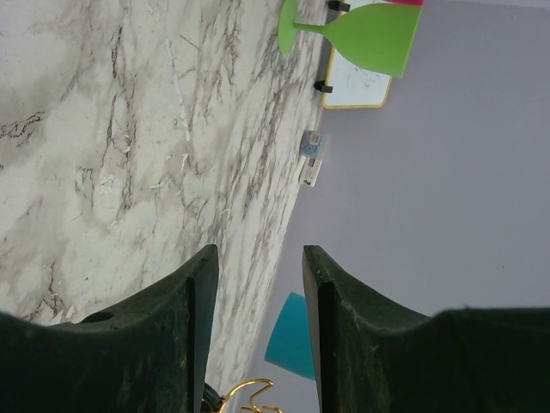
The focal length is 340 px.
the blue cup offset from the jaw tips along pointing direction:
2.8 centimetres
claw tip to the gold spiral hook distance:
24.6 centimetres
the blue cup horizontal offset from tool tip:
2.0 centimetres to the right
